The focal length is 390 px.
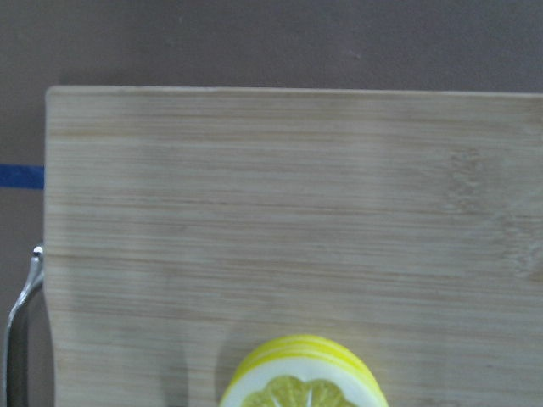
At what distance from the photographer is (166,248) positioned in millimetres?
155

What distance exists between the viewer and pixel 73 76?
0.170m

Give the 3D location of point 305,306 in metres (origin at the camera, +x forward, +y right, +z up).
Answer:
(0.152, 0.013, -0.041)

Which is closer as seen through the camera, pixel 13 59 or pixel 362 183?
pixel 362 183

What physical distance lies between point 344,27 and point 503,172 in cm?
8.3

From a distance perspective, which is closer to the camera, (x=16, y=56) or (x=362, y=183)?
(x=362, y=183)

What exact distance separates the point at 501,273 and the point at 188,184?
0.402 ft

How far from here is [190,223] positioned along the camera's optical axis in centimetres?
15.4

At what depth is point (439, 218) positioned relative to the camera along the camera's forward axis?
14.6cm

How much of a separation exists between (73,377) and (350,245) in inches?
4.96

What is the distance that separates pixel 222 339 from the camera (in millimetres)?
156

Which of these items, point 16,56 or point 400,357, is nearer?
point 400,357

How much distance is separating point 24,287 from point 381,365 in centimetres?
15.9

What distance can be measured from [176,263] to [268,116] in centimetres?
6.8

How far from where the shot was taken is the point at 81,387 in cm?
16.2

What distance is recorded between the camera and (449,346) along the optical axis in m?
0.149

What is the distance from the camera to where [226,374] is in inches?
6.17

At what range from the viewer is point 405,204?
5.77 inches

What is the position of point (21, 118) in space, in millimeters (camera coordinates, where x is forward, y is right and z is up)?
(173, -111, 37)

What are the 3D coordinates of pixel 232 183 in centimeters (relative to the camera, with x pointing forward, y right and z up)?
(15.1, -1.5, 0.7)

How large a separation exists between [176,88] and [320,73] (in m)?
0.058
